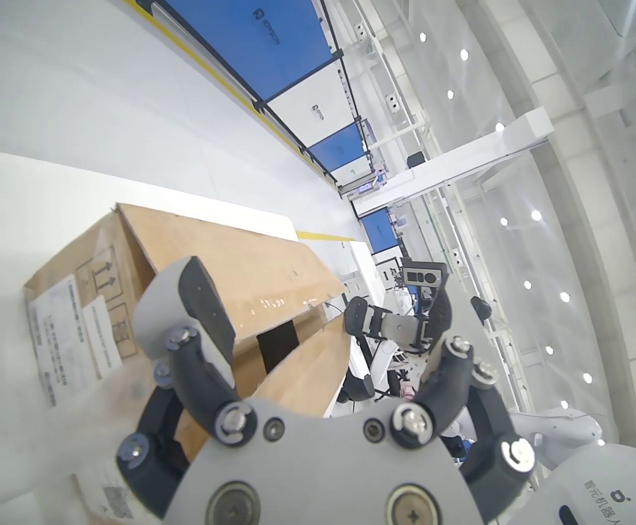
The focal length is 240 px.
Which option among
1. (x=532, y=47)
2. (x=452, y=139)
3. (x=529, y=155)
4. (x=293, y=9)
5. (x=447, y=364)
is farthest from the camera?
(x=452, y=139)

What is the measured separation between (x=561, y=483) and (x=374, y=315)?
421mm

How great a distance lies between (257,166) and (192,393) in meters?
2.505

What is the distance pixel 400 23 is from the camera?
5.589 metres

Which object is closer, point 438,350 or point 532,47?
point 438,350

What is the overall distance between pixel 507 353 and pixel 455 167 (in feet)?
15.748

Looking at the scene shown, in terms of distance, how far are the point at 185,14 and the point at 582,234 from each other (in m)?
6.442

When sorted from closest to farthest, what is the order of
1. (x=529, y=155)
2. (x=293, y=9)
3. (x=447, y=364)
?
(x=447, y=364) < (x=293, y=9) < (x=529, y=155)

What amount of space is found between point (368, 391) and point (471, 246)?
5.752 metres

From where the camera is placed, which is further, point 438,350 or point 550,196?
point 550,196

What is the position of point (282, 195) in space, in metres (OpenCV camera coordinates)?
(-0.475, -0.739, 2.629)

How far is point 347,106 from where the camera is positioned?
3.261m

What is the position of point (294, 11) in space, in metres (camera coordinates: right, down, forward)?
(-0.259, -2.068, 1.826)

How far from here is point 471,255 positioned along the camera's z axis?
624.1 centimetres

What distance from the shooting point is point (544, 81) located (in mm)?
3713

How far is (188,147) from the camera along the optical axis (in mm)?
1435

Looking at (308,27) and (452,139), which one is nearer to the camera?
(308,27)

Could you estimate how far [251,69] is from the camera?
224.5 cm

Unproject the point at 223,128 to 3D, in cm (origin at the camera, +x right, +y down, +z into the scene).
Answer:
(-84.2, -110.8, 191.6)

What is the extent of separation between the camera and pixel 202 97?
5.799ft

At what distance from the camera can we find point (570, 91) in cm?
356.6

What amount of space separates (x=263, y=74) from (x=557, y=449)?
3205mm

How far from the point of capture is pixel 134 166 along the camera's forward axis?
104.8cm
